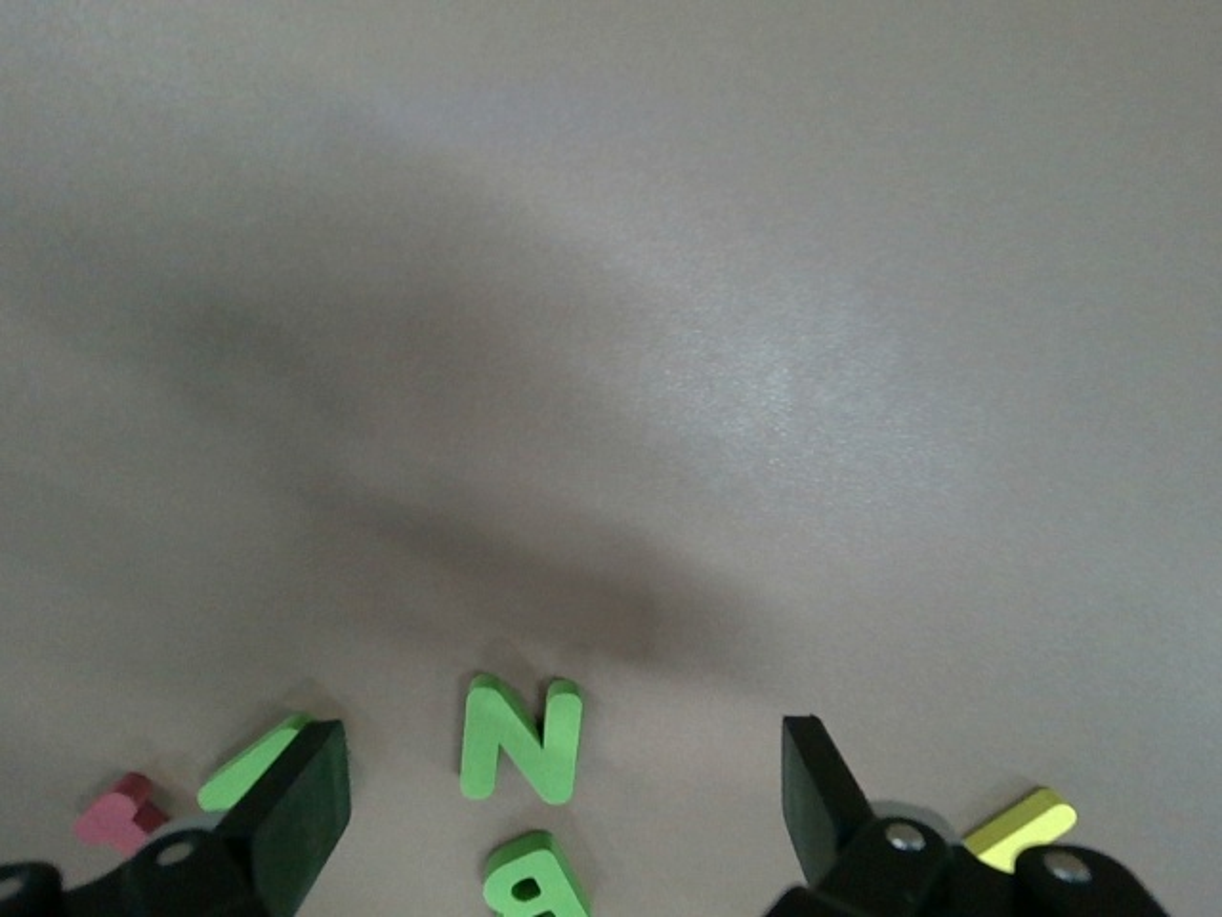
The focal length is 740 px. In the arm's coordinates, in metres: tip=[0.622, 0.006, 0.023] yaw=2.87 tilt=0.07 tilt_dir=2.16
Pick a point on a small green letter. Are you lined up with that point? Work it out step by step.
Small green letter: pixel (499, 725)
Spot straight below the gripper: (566, 678)
Gap right in the picture ≈ -0.017 m
Gap up in the picture ≈ -0.010 m
Picture right, in the arm's axes = (cos(yaw), sin(yaw)) = (cos(2.87), sin(2.87)) = (-0.963, 0.268)
Picture up, in the arm's axes = (-sin(yaw), cos(yaw)) = (-0.268, -0.963)
Move = gap right × picture right + gap up × picture up = -0.017 × (-0.963, 0.268) + (-0.010) × (-0.268, -0.963) = (0.019, 0.005) m
New position = tip + move = (0.622, 0.006) + (0.019, 0.005) = (0.641, 0.011) m
Length of the move = √(0.019² + 0.005²) = 0.01965 m
Lined up (within 0.02 m)? 0.01965 < 0.02, so yes
